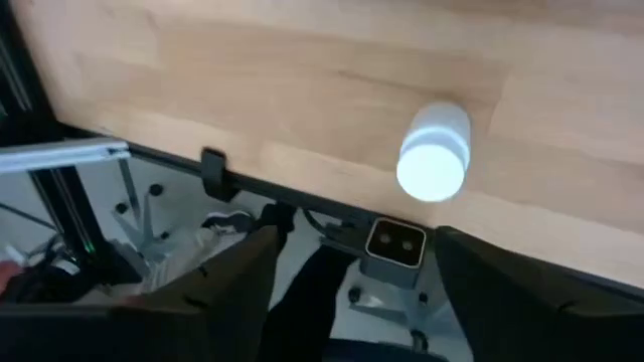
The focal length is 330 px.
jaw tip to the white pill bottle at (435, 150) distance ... 8.5 cm
